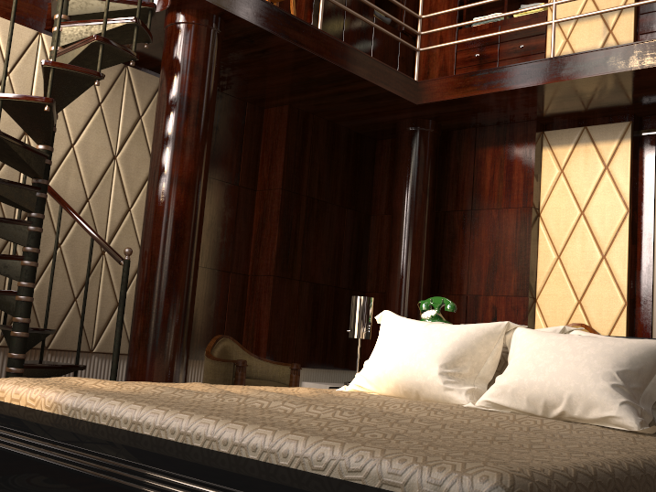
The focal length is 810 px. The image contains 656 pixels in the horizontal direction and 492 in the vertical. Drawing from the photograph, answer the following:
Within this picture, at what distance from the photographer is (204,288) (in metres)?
5.38

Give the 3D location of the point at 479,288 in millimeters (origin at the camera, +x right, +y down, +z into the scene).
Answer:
(1052, 294, 5737)

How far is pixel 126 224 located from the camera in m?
4.90

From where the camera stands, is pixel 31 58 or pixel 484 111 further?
pixel 484 111

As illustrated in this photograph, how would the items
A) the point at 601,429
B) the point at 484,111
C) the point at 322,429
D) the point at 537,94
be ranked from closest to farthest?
the point at 322,429 → the point at 601,429 → the point at 537,94 → the point at 484,111

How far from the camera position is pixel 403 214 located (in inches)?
227

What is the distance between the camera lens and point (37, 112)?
3.57m

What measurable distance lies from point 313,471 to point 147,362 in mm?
2757

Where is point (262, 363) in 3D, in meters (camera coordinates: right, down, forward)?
(-0.41, 0.72, 4.99)

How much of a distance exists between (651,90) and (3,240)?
3830 mm

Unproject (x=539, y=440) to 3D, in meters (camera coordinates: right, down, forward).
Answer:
(0.43, 0.39, 1.69)

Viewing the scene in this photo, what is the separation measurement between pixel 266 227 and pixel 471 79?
1696mm

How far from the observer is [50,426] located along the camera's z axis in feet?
5.12

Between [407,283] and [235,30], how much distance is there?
7.24ft

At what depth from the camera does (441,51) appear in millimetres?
6412

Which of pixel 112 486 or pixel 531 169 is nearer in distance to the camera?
pixel 112 486

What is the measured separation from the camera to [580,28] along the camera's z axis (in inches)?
222

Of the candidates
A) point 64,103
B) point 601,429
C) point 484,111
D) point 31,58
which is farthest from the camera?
point 484,111

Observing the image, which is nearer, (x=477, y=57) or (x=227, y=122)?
(x=227, y=122)

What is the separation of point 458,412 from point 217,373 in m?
2.56

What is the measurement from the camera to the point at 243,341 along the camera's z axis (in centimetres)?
564

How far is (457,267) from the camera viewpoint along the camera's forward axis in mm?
5875

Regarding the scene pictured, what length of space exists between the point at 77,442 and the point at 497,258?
4.59m
